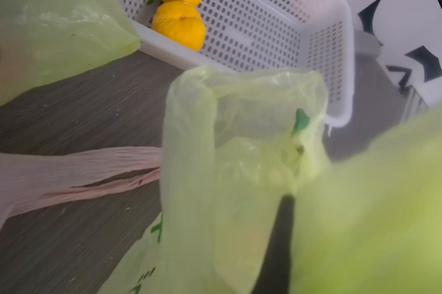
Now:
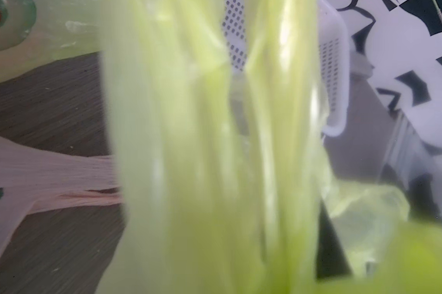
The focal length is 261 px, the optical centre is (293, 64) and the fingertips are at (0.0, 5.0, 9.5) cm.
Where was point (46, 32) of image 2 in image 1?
[16, 66]
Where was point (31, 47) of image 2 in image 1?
[3, 82]
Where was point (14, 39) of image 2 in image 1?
out of view
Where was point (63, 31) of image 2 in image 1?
[35, 62]
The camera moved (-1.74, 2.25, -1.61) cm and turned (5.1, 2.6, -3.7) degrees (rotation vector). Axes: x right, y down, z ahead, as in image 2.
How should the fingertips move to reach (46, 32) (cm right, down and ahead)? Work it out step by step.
Same point in image 1: (16, 66)
Lens distortion: small
With the camera's turn undone = (16, 66) rotated by (-5.1, -2.6, 3.7) degrees = (-11, 71)
Parallax in x = -11 - 46 = -57 px
Pixels from centre = -11 - 293 = -304 px
Depth = (focal length * move right - pixels from centre * move ahead) / parallax = (261 * (-1.74) - (-304) * (-1.61)) / (-57) = (-454.14 - 489.44) / (-57) = -943.58 / (-57) = 16.6 cm
Right of the camera: about -15.8 cm
Down from the camera: about -1.9 cm
Offset = (right, down, depth) - fingertips = (-15.8, -1.9, 16.6) - (0.0, 5.0, 9.5) = (-15.8, -6.9, 7.1) cm
Would the fingertips close on that exact spot? no
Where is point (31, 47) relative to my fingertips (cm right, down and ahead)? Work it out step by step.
Same point in image 1: (3, 82)
Lens distortion: small
With the camera's turn undone = (3, 82) rotated by (-5.1, -2.6, 3.7) degrees = (-29, 87)
Parallax in x = -29 - 31 = -60 px
Pixels from centre = -29 - 293 = -322 px
Depth = (focal length * move right - pixels from centre * move ahead) / parallax = (261 * (-1.74) - (-322) * (-1.61)) / (-60) = (-454.14 - 518.42) / (-60) = -972.56 / (-60) = 16.2 cm
Right of the camera = (x - centre x) * depth / focal length = (31 - 293) * 16.2 / 261 = -16.3 cm
Down from the camera = (y - centre y) * depth / focal length = (47 - 64) * 16.2 / 261 = -1.1 cm
Offset = (right, down, depth) - fingertips = (-16.3, -1.1, 16.2) - (0.0, 5.0, 9.5) = (-16.3, -6.1, 6.7) cm
Would the fingertips close on that exact spot? no
